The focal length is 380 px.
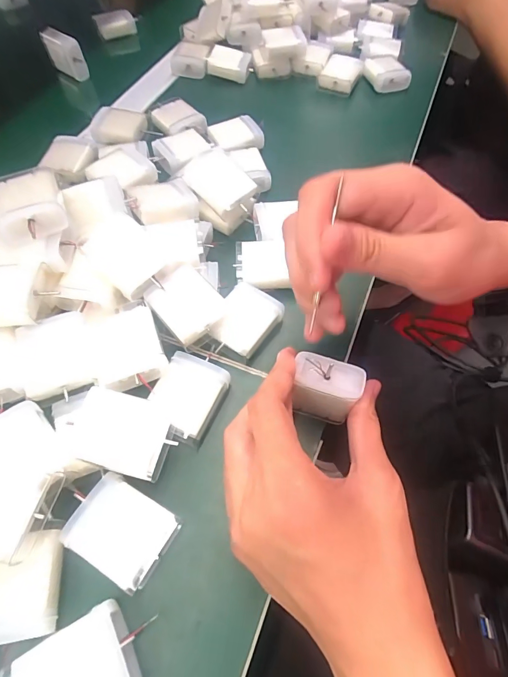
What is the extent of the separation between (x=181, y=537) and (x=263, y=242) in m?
0.218

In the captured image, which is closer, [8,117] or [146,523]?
[146,523]

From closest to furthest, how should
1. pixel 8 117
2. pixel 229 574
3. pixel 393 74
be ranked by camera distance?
pixel 229 574, pixel 393 74, pixel 8 117

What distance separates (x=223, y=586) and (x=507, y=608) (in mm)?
204

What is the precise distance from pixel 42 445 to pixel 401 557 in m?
0.192

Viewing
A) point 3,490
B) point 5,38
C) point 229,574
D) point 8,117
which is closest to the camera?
point 3,490

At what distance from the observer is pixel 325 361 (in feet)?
0.710

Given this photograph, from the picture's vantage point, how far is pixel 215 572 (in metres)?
0.212

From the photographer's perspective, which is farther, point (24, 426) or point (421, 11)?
point (421, 11)

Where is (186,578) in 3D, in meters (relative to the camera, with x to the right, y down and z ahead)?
(-0.037, 0.132, 0.209)

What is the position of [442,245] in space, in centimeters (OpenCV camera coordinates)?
(9.0, -4.5, 18.2)

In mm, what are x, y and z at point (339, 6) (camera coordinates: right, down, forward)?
(108, -423, 484)

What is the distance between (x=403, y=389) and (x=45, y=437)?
372 millimetres

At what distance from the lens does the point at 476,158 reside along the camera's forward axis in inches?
22.11

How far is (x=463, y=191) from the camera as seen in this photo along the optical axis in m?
0.595

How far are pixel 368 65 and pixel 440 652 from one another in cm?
54.6

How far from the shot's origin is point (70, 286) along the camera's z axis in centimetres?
25.8

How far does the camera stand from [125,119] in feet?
1.305

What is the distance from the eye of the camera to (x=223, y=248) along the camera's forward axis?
31.3 cm

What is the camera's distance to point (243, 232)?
0.332 m

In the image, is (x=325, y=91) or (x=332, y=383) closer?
(x=332, y=383)

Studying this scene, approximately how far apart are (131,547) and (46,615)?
0.047m

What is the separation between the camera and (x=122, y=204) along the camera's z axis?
0.287 m
